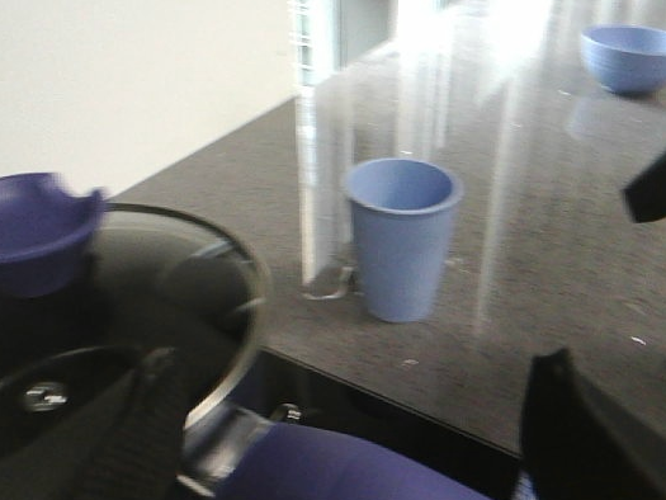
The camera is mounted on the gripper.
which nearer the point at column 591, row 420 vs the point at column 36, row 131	The point at column 591, row 420
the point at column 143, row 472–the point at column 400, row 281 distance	36 cm
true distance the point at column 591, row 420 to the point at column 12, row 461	8 cm
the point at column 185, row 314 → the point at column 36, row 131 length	35 cm
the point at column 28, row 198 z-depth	25 cm
